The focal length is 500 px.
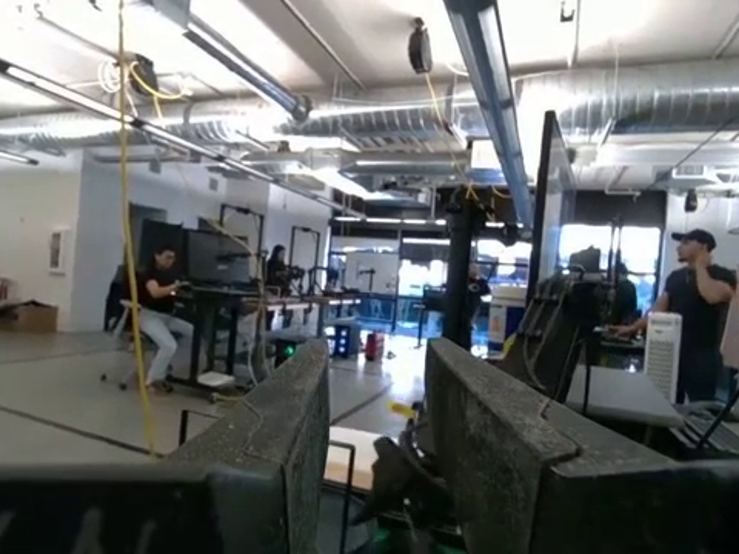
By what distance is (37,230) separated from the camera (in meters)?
5.42

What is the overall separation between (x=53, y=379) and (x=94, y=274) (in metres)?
1.94

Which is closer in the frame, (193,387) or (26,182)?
(193,387)

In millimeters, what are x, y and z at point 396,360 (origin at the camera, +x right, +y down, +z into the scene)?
(255, 825, 4937)

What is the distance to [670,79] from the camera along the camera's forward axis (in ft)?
10.50

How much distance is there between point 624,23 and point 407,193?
2497mm

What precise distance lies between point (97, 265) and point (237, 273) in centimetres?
242.0

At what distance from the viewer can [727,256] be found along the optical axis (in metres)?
4.88

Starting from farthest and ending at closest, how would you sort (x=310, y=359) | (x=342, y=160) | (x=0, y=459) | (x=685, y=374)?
(x=342, y=160) → (x=685, y=374) → (x=0, y=459) → (x=310, y=359)

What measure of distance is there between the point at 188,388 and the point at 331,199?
7.768ft

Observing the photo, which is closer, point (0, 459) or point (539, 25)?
point (0, 459)

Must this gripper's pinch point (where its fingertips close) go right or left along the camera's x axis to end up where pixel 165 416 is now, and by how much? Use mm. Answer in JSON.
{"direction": "left", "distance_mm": 1393}

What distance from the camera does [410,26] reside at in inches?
130.70

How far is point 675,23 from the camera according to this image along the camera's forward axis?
2.99m

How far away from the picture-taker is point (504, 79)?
103.80 inches

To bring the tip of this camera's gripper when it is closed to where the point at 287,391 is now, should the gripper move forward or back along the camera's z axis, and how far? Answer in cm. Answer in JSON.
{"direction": "back", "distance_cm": 3.2}

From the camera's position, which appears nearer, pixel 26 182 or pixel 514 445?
pixel 514 445

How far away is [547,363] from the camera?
614 mm

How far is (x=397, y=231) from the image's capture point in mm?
5098

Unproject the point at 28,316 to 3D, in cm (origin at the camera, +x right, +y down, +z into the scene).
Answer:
(-385.7, 44.3, 533.0)

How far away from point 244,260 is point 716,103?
3500 millimetres

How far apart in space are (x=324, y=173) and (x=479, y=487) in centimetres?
525.1

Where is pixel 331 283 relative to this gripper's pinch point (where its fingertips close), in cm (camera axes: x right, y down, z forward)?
(-39.9, 5.1, 501.6)

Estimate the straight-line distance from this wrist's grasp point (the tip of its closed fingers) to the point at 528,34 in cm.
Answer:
358.3

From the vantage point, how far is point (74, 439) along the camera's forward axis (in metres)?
2.79

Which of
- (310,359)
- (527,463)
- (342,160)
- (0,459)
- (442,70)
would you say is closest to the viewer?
(527,463)

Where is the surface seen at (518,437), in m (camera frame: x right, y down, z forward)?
(0.019, 0.021, 0.065)
